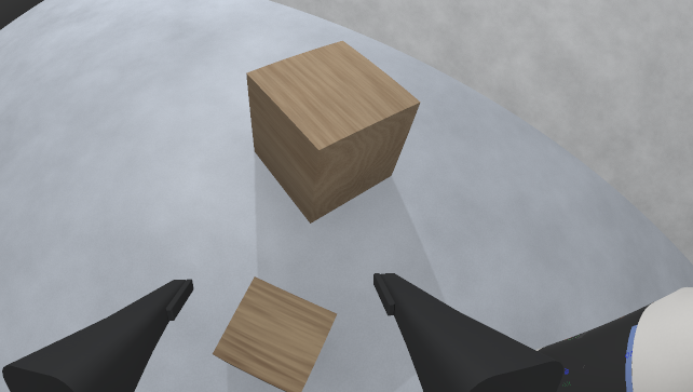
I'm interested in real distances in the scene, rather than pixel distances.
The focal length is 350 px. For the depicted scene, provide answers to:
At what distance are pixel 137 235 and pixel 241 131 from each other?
0.299 feet

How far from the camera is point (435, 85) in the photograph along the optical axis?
10.44 inches

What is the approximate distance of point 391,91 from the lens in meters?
0.159

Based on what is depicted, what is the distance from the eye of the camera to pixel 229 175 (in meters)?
0.191

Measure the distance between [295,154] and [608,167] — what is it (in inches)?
22.37

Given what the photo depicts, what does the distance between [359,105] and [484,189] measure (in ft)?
0.359

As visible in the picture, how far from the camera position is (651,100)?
1.178ft

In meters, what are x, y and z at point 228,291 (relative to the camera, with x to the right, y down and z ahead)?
(-0.056, 0.045, 0.155)

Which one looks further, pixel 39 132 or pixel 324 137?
pixel 39 132

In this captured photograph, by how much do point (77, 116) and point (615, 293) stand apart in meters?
0.412

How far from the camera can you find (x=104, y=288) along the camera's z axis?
0.142m

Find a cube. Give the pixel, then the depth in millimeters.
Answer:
(328,125), 141 millimeters

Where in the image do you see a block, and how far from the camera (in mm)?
(275, 336), 118 mm

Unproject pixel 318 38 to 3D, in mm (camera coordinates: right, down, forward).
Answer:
(-21, -137, 281)

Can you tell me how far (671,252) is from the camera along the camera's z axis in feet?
0.715

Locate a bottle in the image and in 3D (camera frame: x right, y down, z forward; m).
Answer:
(642, 362), at (0.094, 0.048, 0.071)

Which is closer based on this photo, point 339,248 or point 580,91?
point 339,248

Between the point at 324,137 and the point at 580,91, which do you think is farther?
the point at 580,91

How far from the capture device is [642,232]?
222 millimetres

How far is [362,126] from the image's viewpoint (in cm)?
14.3
